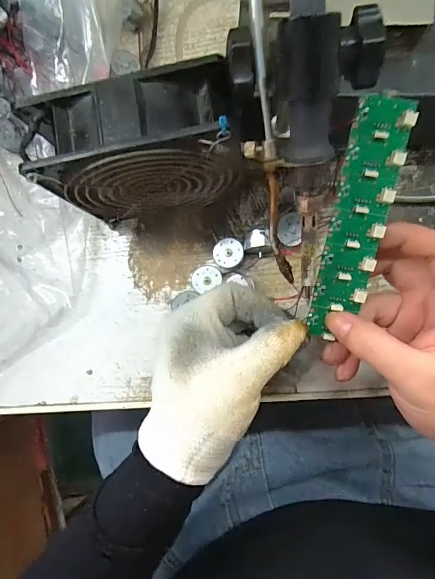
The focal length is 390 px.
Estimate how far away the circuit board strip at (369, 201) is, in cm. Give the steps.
Edge pixels: (392, 95), (322, 339)
Physical span ≈ 14.6 cm
Apparent span = √((392 - 322)² + (339 - 95)²) = 254 px
Distance from the camera = focal length · physical span / apparent span = 390 · 14.6 / 254 = 22.4 cm
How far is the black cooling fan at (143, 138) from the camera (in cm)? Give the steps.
Edge pixels: (21, 149), (229, 108)
Physical span ≈ 14.1 cm
Apparent span = √((229 - 21)² + (149 - 108)²) = 212 px
Distance from the camera = focal length · physical span / apparent span = 390 · 14.1 / 212 = 25.9 cm
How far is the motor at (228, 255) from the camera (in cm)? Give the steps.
Edge pixels: (212, 253), (244, 253)
Physical span ≈ 2.5 cm
Apparent span = 244 - 212 = 32 px
Distance from the camera = focal length · physical span / apparent span = 390 · 2.5 / 32 = 30.5 cm
